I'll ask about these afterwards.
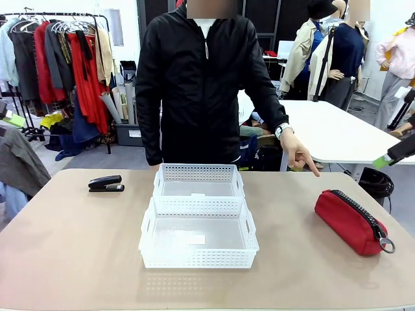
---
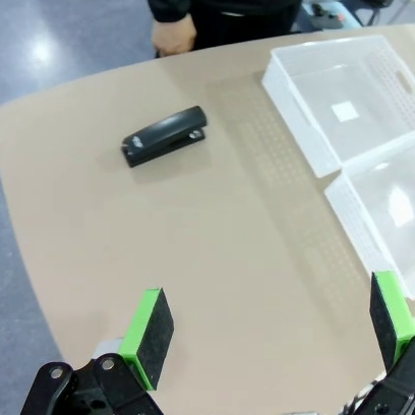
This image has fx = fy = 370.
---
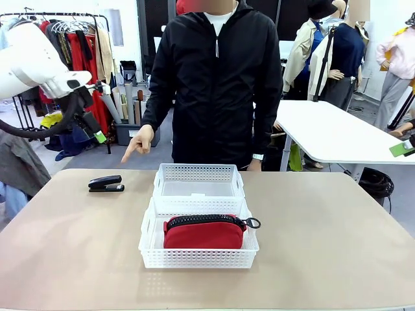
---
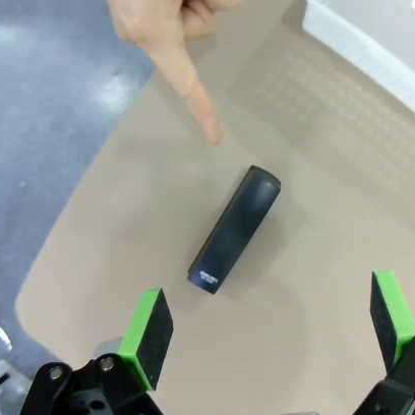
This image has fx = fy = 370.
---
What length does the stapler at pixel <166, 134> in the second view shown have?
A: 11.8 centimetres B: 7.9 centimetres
A: 11.8 centimetres
